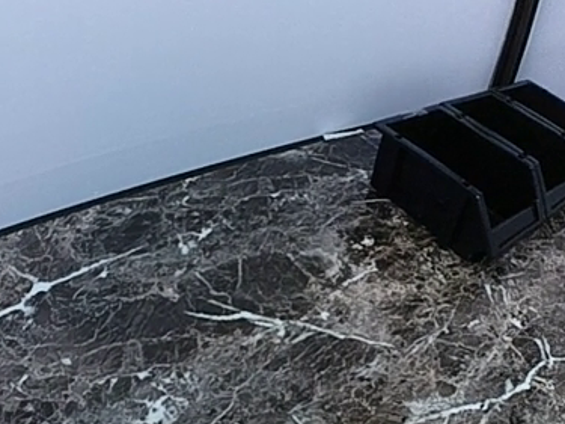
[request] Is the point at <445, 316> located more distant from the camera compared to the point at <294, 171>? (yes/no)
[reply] No
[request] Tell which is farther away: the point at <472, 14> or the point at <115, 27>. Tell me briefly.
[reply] The point at <472, 14> is the farther one.
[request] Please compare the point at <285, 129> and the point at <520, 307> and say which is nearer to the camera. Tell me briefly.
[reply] The point at <520, 307> is closest.
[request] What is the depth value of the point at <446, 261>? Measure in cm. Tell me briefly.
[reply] It's 49.4cm away.
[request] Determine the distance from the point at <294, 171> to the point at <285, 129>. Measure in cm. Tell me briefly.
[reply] 8.6cm
